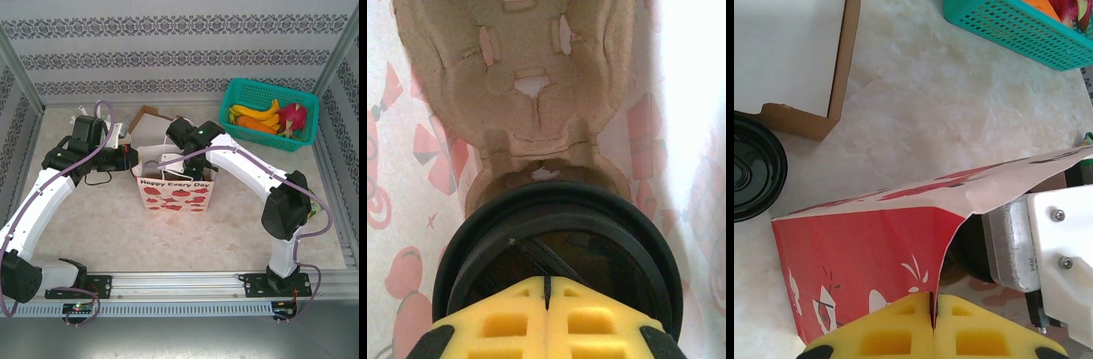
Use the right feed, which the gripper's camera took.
Need the left-right offset of the shallow cardboard box at (755, 49) wrt the fingertips. Answer: Left by 17.2 centimetres
on the wrist cam picture how far up or down is the shallow cardboard box at (755, 49) from where the fingers aim Answer: Up by 6.0 centimetres
Quick one: depth of the shallow cardboard box at (755, 49)? Answer: 30.8 centimetres
